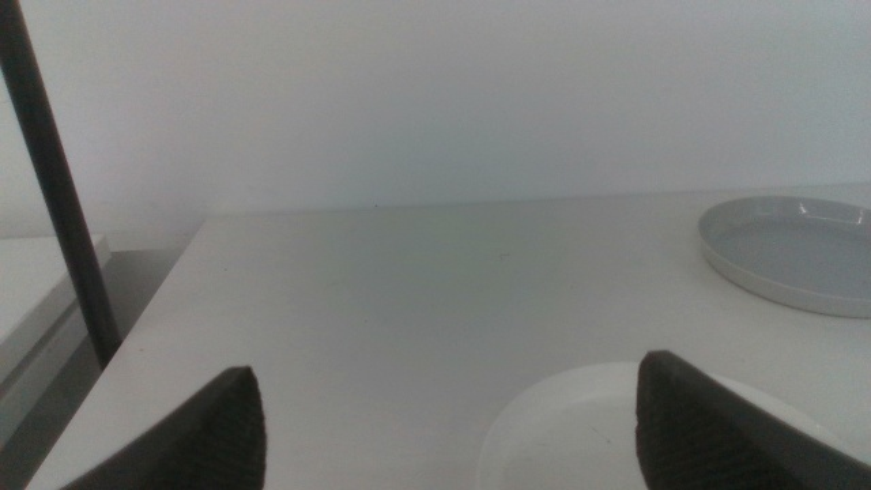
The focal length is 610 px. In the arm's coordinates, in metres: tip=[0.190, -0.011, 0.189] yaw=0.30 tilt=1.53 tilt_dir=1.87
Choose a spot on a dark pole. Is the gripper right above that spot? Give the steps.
Dark pole: pixel (56, 177)
Going straight down, the gripper lands: below the picture
Offset right in the picture ≈ -0.241 m
Offset up in the picture ≈ 0.281 m
Picture right, in the arm's axes = (cos(yaw), sin(yaw)) = (cos(0.30), sin(0.30)) = (0.955, 0.296)
Picture up, in the arm's axes = (-sin(yaw), cos(yaw)) = (-0.296, 0.955)
Move = offset right · picture right + offset up · picture up = -0.241 · (0.955, 0.296) + 0.281 · (-0.296, 0.955) = (-0.313, 0.197) m
New position = tip + move = (0.190, -0.011) + (-0.313, 0.197) = (-0.123, 0.186) m
Distance to move = √((-0.313)² + 0.197²) = 0.370 m
Lined up (within 0.02 m)? 0.370 ≥ 0.02, so no
